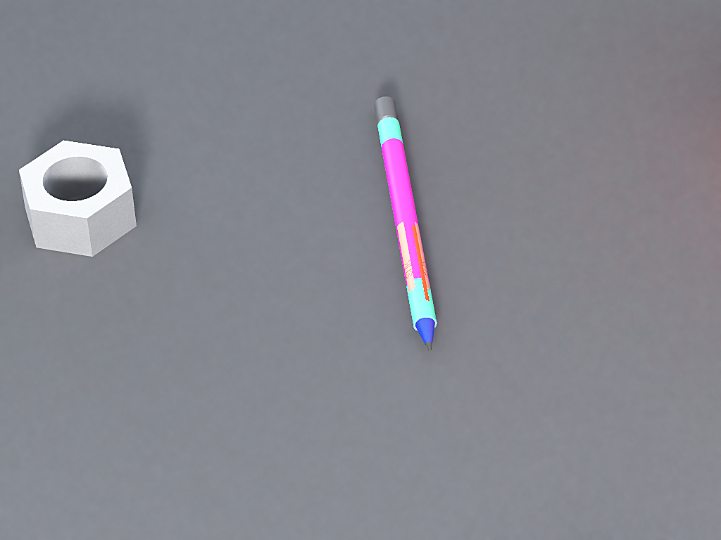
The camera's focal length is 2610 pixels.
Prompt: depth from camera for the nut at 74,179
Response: 0.825 meters.

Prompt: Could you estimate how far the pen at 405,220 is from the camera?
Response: 0.809 meters.

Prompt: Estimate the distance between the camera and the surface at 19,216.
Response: 0.825 meters.

